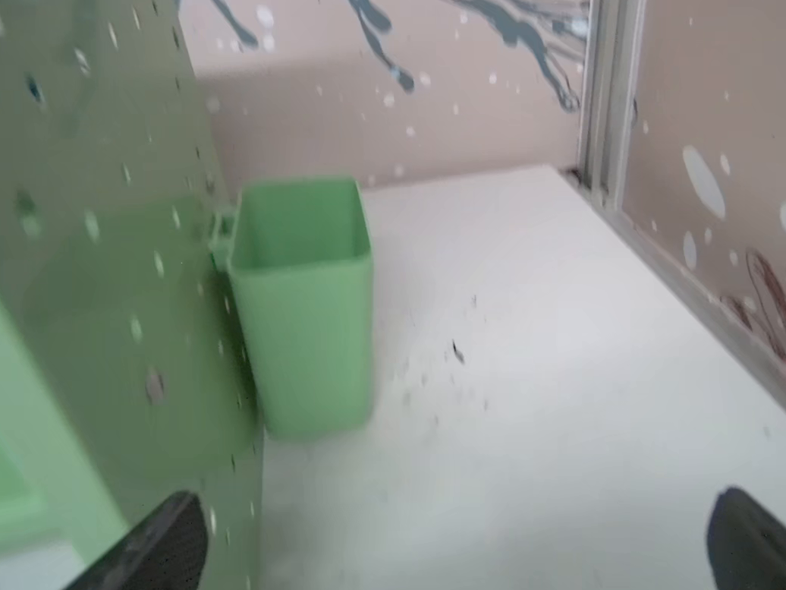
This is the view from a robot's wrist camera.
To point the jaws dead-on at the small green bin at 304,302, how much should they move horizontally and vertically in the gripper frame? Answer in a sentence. The in-plane displacement from the gripper axis to the small green bin at 304,302 amounts to 62 millimeters to the left and 38 millimeters down.
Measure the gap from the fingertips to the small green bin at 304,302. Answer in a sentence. The gap between the jaw tips and the small green bin at 304,302 is about 138 millimeters.
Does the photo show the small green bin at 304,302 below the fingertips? No.
